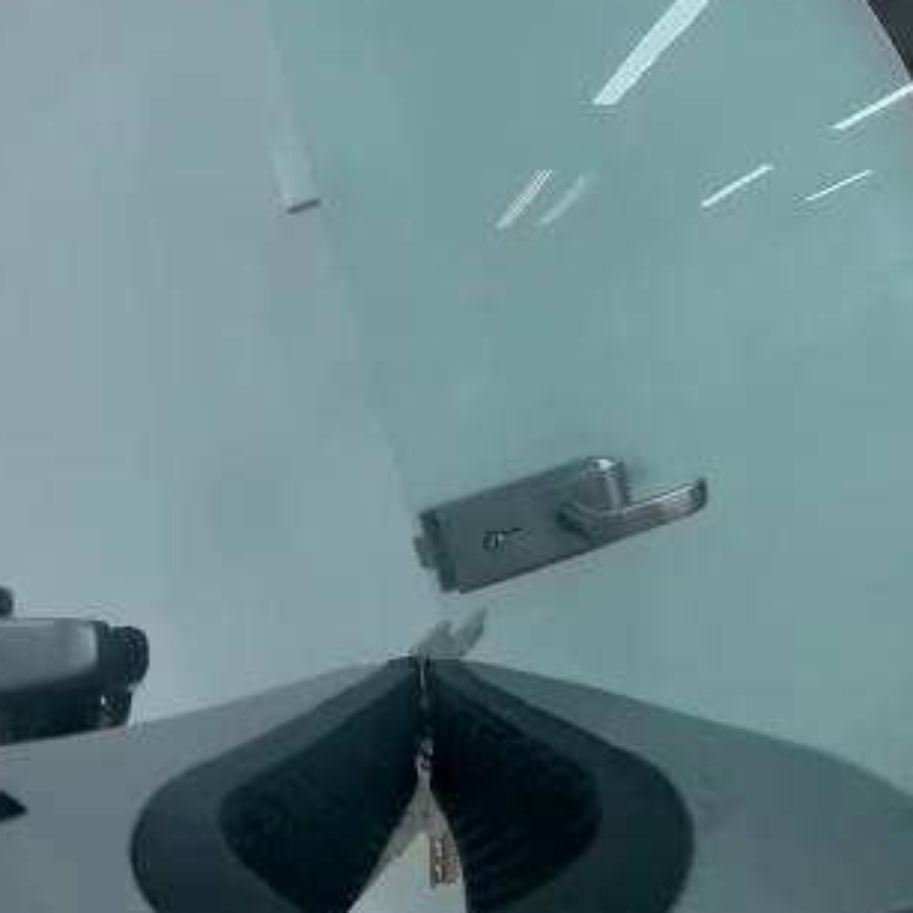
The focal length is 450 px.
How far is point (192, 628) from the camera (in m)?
0.399
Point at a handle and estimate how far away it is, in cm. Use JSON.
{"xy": [601, 526], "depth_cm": 28.8}
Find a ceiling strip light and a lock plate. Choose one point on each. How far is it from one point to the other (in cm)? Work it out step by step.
Ceiling strip light: pixel (660, 37), depth ≈ 34.5 cm
Lock plate: pixel (493, 535), depth ≈ 34.5 cm
Offset across the image ≈ 52.8 cm
Depth offset = 34.5 - 34.5 = 0.0 cm
Distance = √(offset across the image² + depth offset²) = √(52.8² + 0.0²) = 52.8 cm
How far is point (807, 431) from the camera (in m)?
0.373
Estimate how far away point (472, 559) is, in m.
0.345
